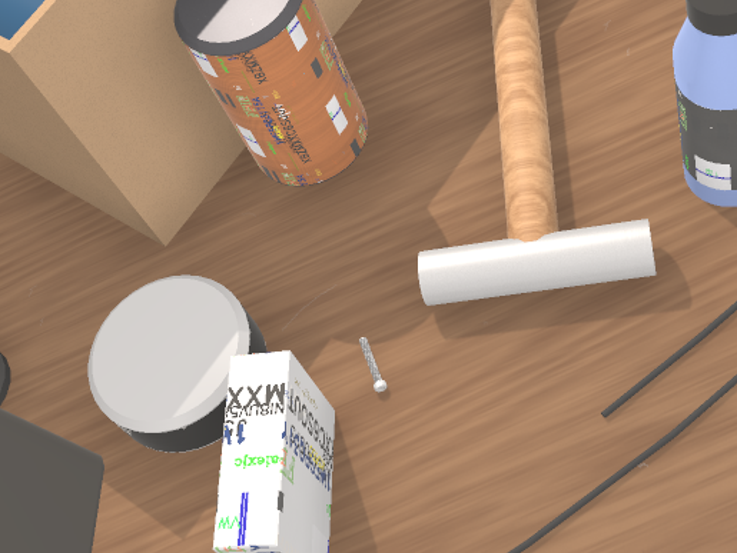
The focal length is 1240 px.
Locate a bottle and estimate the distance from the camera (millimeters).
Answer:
(727,85), 519 millimeters

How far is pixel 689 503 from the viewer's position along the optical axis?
0.536 m

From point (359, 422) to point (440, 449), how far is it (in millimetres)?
43

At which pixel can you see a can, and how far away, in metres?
(171, 362), 0.600 metres

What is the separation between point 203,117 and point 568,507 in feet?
0.914

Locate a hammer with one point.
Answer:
[527, 165]

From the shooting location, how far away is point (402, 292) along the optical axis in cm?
62.5

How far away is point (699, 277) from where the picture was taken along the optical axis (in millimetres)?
586

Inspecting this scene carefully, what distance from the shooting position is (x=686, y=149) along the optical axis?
58.1 cm

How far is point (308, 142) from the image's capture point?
0.636 meters

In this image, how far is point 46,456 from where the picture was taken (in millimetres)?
228

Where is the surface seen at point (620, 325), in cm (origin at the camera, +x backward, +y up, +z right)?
(-58.5, -2.3, 11.8)

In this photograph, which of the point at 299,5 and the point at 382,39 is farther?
the point at 382,39

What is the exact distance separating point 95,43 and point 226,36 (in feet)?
0.201

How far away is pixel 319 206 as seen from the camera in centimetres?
66.4

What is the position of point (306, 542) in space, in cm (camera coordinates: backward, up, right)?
(-53.9, -11.5, -2.7)

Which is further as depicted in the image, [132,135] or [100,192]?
[100,192]

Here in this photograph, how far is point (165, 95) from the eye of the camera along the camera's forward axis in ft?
2.058

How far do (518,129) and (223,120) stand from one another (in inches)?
6.39
